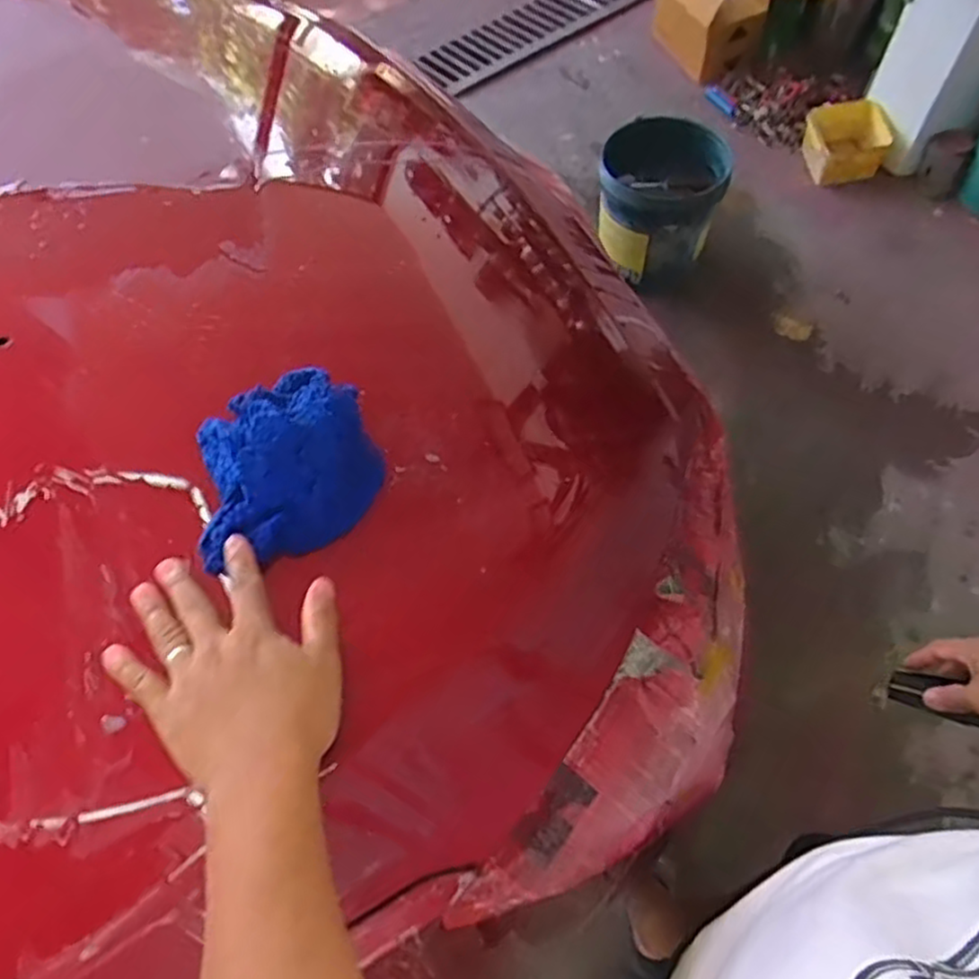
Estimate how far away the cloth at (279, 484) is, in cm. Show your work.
Edge pixels: (292, 370), (292, 556)
Actual size ≈ 14.8 cm
Size in pixels = 556 - 370 = 186 px
Focal length ≈ 720 px
Distance = focal length · actual size / size in pixels = 720 · 14.8 / 186 = 57.3 cm
